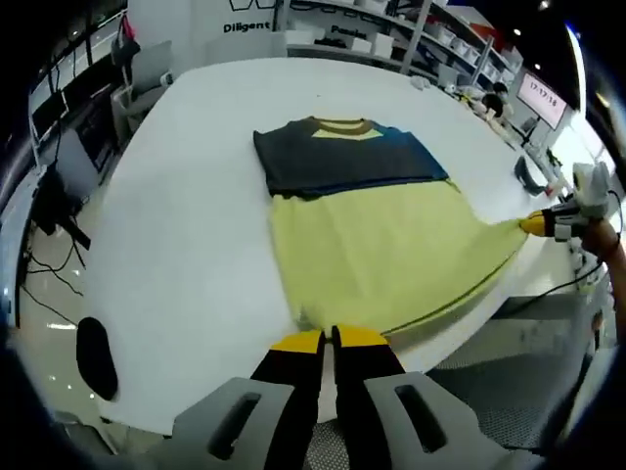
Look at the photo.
**Question:** For this image, determine the depth of the white table near (186, 206). (in inches)
**Answer:** 9.3 inches.

**Question:** How far away from the viewer does the T-shirt near (381, 235) sit in inches?
**Answer:** 9.6 inches.

**Question:** Which has more distance from the camera: the surface at (242, 76) or the surface at (297, 324)?
**Answer:** The surface at (242, 76).

**Question:** The T-shirt near (381, 235) is how far from the surface at (272, 164) in inches?
**Answer:** 6.9 inches.

